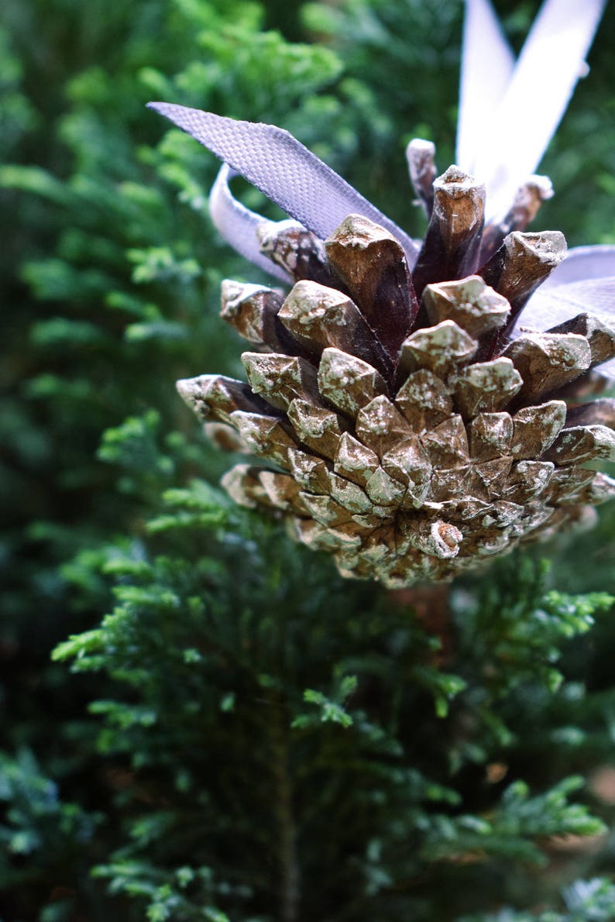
- Please report the distance between the lens and the white ribbon @ (282, 170).
- ~16.1 centimeters
- How far should the jaws open to grab the white ribbon @ (282, 170)?
- ~0.8 centimeters
